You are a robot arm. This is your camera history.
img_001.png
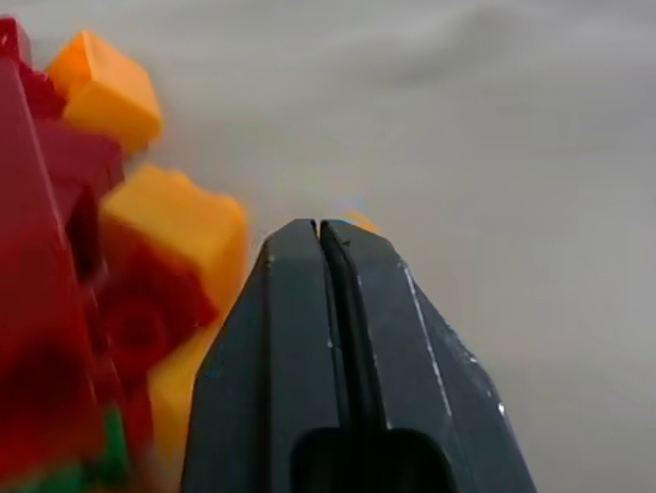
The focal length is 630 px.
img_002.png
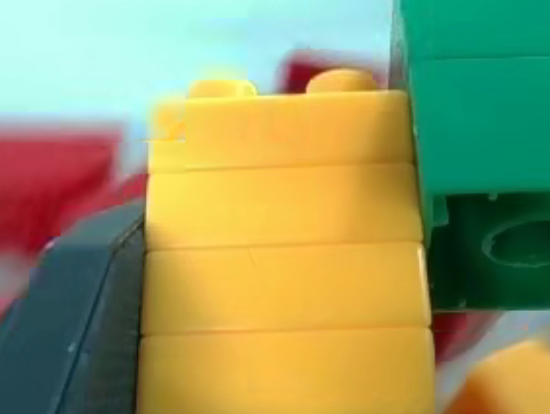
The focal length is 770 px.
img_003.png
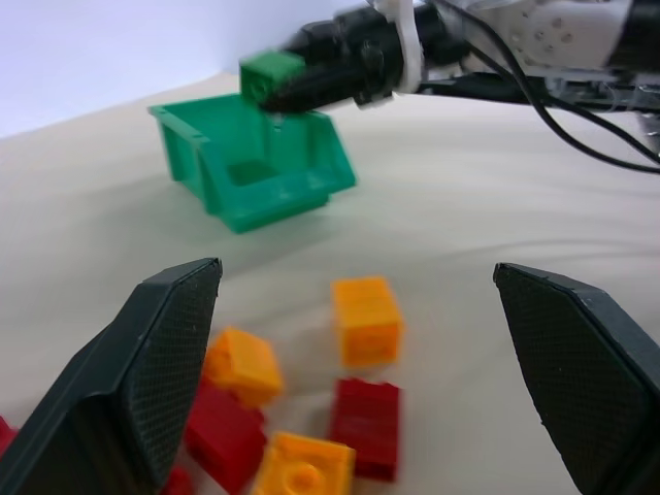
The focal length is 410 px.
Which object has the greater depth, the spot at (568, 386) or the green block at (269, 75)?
green block at (269, 75)
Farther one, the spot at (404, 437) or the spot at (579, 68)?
spot at (579, 68)
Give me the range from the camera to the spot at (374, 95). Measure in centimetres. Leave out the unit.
28
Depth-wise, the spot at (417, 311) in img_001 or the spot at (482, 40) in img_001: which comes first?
spot at (417, 311) in img_001
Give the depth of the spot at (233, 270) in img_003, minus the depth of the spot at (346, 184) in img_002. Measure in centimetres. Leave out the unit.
19
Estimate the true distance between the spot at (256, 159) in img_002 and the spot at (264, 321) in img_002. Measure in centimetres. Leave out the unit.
2
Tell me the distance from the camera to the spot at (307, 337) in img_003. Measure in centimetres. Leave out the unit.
23
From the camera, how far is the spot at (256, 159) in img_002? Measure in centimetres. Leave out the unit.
10
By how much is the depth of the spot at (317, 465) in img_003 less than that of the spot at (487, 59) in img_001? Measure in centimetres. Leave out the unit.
10
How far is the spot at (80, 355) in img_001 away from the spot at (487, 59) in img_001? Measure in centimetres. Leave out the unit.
20
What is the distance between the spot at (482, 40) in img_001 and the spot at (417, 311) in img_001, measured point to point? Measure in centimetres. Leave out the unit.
21
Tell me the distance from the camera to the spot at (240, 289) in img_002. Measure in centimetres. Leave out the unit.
9
